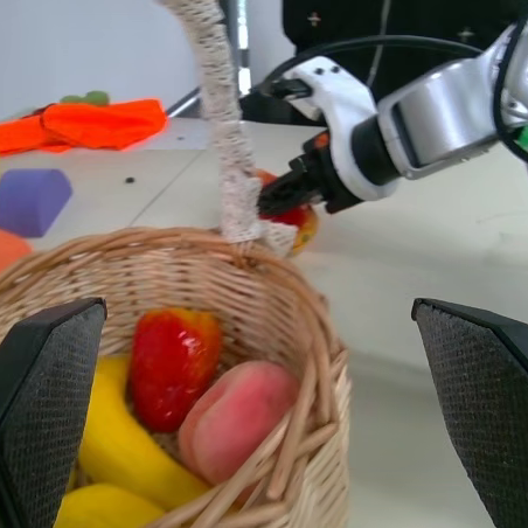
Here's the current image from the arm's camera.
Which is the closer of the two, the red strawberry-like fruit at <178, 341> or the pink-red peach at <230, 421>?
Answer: Going with the pink-red peach.
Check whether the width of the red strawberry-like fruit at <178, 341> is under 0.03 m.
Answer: No.
